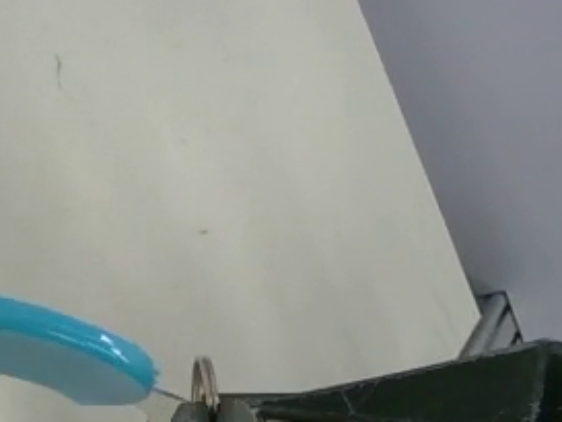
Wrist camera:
Where along the depth axis is the point at [322, 252], counting from the camera (cm)? A rough figure will do. Answer: 53
The point at [402, 406] — depth (cm)? A rough figure will do. Answer: 21
closer to camera: the point at [29, 414] or the point at [215, 42]? Answer: point at [29, 414]
Out of the point at [365, 99] and the point at [276, 377], which is closer in? Answer: point at [276, 377]
What's the depth to the point at [192, 276] (cm)? A rough figure will do. Answer: 41
